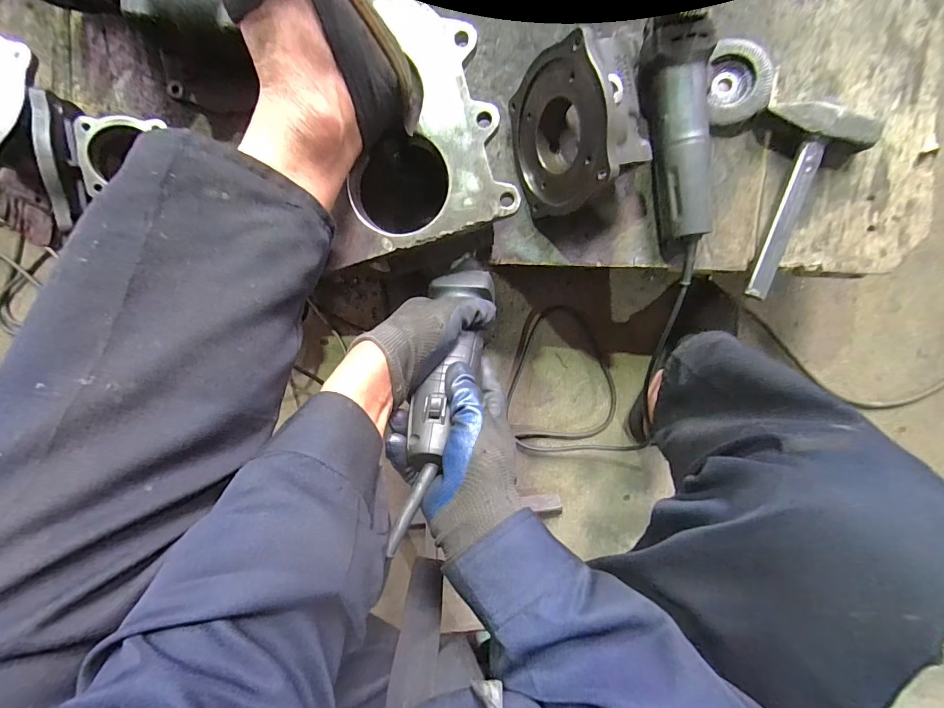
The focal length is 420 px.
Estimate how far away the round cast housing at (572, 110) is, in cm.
44.8
